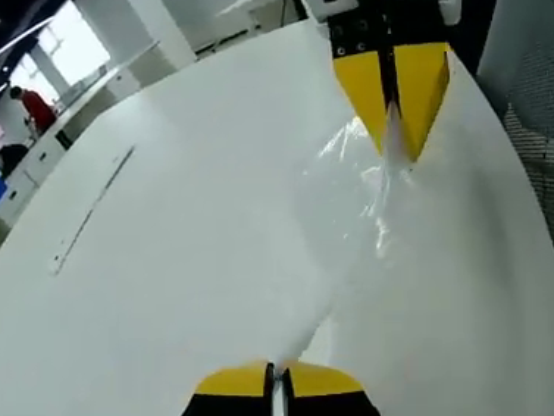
> Who's farther from the camera here, the white table located at x=131, y=305 or the thin dark strip located at x=93, y=209?
the thin dark strip
> Who's farther from the camera here, the spot at pixel x=178, y=85 or the spot at pixel x=390, y=332?
the spot at pixel x=178, y=85
> Who's farther from the camera here, the spot at pixel x=429, y=113 or the spot at pixel x=235, y=280?
the spot at pixel x=235, y=280
> Who's farther from the camera here, the spot at pixel x=448, y=247 or the spot at pixel x=272, y=103?
the spot at pixel x=272, y=103
> I'd like to know the distance between the thin dark strip located at x=93, y=209 and the spot at pixel x=235, y=280.
0.366 m
> distance from camera to the spot at pixel x=288, y=71?
0.493 m
> dist the white table located at x=131, y=305 to the spot at pixel x=178, y=85?
0.657 m
